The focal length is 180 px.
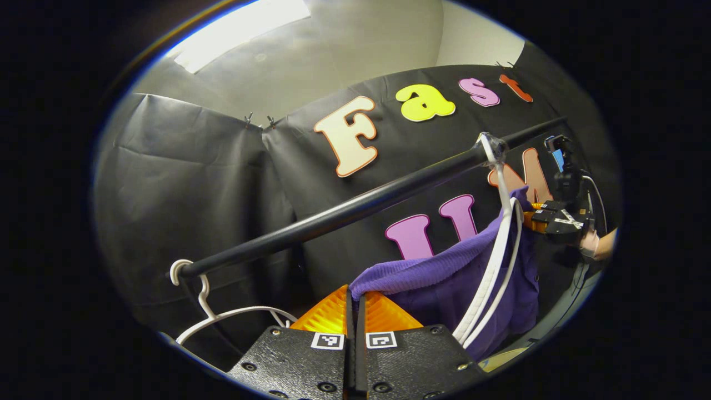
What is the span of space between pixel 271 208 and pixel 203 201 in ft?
0.827

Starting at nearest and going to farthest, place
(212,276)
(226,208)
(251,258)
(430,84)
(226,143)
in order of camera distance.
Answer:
(251,258), (212,276), (226,208), (226,143), (430,84)

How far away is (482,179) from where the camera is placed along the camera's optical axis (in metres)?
0.478

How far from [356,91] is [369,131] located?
0.260 metres

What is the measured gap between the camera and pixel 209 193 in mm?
344

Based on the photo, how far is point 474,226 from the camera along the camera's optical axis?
0.476m

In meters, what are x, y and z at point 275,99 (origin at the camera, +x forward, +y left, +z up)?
(0.744, 0.424, 0.626)

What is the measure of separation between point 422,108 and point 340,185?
0.454 m

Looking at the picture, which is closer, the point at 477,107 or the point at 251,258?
the point at 251,258

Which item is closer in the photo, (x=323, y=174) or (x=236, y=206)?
(x=236, y=206)

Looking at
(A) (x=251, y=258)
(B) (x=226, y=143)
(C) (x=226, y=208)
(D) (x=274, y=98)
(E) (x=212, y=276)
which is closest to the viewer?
(A) (x=251, y=258)

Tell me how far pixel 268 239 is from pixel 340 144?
0.559 meters

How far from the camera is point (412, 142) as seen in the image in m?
0.547

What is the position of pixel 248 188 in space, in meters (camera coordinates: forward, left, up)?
(0.489, 0.336, 0.048)

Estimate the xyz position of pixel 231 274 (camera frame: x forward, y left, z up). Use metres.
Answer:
(0.304, 0.281, -0.191)

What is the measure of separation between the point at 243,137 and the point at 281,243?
2.204 ft

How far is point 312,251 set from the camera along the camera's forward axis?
594 mm

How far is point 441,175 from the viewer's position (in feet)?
0.383

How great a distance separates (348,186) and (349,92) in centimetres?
47.8

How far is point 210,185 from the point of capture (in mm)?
358

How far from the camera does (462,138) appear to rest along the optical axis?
50.5 centimetres

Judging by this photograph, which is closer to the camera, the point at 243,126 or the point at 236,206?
the point at 236,206

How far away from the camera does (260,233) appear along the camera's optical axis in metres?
0.455
